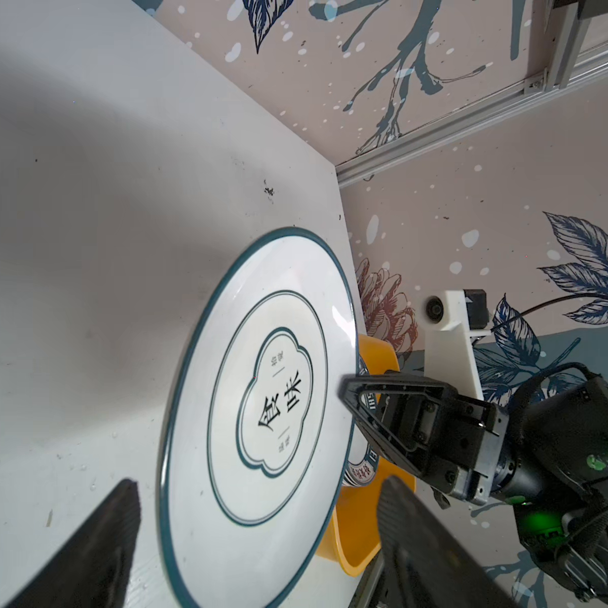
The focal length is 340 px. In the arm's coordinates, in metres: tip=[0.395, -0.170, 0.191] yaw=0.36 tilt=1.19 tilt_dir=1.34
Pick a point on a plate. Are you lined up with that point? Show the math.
Plate: at (268, 401)
Spot straight below the gripper: (171, 489)
Error right in the image ≈ 0.067 m
Error up in the image ≈ 0.034 m
Image right, in the arm's axes = (cos(yaw), sin(yaw)) = (cos(0.36), sin(0.36)) = (0.936, 0.352)
Image up, in the arm's axes = (-sin(yaw), cos(yaw)) = (-0.352, 0.936)
Move = error right · image right + error up · image up = 0.067 · (0.936, 0.352) + 0.034 · (-0.352, 0.936) = (0.051, 0.055) m
Target = tip + move = (0.395, -0.170) + (0.051, 0.055) = (0.446, -0.115) m
Distance to move = √(0.051² + 0.055²) = 0.075 m
Lined up (within 0.02 m)? 0.075 ≥ 0.02, so no
